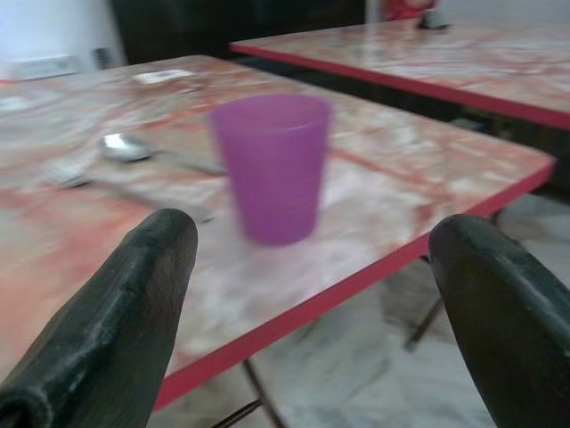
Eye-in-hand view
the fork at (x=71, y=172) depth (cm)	34
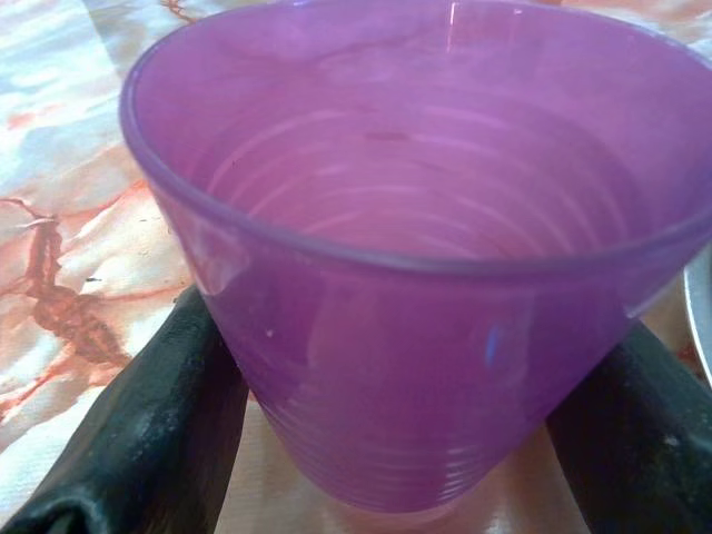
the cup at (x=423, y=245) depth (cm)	10
